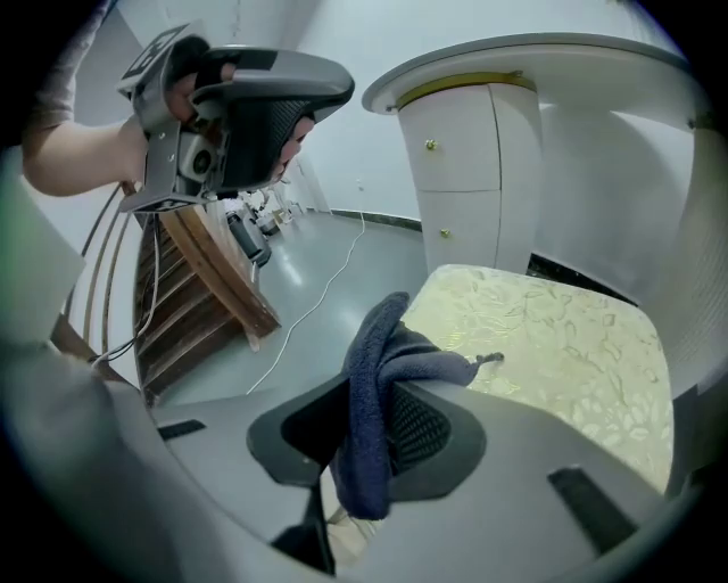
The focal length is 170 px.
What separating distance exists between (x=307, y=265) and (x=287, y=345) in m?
0.797

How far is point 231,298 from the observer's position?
0.717 m

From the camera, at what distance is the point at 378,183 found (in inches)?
54.31

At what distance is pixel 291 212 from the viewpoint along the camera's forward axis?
11.869ft

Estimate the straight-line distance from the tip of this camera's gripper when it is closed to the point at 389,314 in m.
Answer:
0.043

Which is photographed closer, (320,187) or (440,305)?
(440,305)

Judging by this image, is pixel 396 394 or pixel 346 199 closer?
pixel 396 394

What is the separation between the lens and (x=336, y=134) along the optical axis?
1.353 metres

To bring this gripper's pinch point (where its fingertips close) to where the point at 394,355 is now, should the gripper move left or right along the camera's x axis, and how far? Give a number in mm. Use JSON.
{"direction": "right", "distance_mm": 23}

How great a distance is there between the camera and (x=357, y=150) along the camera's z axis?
129.2 centimetres

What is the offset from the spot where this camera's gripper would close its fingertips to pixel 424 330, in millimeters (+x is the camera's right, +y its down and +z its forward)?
(65, -11, 65)

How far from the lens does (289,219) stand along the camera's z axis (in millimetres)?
3513

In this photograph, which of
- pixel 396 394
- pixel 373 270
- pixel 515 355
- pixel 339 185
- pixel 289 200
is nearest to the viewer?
pixel 396 394

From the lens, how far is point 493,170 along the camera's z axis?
0.274 metres

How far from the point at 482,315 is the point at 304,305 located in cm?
101.1

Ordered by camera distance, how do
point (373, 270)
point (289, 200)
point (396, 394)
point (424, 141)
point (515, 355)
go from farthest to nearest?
1. point (289, 200)
2. point (373, 270)
3. point (424, 141)
4. point (515, 355)
5. point (396, 394)

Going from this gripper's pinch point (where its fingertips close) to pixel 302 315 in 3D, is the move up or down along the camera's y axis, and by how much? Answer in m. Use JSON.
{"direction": "down", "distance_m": 0.096}

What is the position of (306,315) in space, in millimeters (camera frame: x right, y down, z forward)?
(-354, 146, 947)

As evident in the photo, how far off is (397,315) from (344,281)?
99.9 centimetres

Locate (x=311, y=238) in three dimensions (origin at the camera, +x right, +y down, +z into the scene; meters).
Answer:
(-0.698, -0.630, 1.989)

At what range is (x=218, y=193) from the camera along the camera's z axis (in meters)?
0.113

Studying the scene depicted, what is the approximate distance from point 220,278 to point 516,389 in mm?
984

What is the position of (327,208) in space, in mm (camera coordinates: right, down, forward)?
(-698, -1371, 2700)

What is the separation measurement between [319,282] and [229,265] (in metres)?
0.595

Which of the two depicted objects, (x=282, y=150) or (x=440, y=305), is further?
(x=440, y=305)

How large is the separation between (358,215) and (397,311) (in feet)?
6.749

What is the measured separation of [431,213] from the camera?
44.7 centimetres
